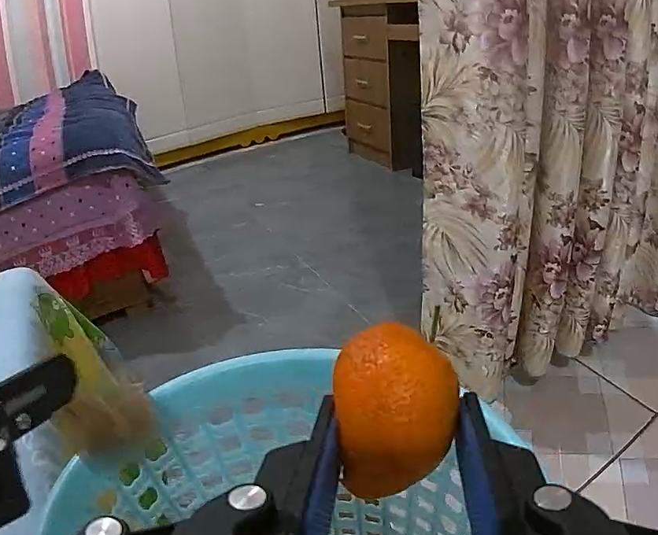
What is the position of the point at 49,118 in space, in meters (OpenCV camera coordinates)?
(-0.792, -0.412, 1.150)

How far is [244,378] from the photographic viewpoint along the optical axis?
284 mm

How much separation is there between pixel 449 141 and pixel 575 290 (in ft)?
1.263

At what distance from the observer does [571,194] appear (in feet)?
2.144

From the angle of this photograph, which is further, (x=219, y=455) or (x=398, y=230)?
(x=398, y=230)

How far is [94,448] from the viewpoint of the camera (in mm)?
229

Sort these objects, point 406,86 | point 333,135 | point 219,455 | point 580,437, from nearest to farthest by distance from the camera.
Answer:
point 219,455
point 580,437
point 406,86
point 333,135

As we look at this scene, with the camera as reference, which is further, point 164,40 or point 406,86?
point 164,40

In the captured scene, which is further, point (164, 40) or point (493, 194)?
point (164, 40)

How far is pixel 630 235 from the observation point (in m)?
0.760

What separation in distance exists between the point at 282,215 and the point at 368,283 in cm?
56.8

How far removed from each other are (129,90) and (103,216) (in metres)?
1.437

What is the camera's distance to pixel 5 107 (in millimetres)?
2339

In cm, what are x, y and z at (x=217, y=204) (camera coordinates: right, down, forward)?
(-44.5, -24.7, 188.3)

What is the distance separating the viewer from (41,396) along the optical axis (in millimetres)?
138

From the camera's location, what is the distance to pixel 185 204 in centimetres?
193.0

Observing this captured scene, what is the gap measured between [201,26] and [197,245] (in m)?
1.300

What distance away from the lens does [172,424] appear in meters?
0.269

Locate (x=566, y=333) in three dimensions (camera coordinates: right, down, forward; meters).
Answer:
(0.439, 0.122, 0.820)

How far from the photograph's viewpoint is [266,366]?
284mm

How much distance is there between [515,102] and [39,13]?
2901 millimetres

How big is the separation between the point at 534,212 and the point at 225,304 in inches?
33.09

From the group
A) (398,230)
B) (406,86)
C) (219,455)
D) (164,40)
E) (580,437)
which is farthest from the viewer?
(164,40)
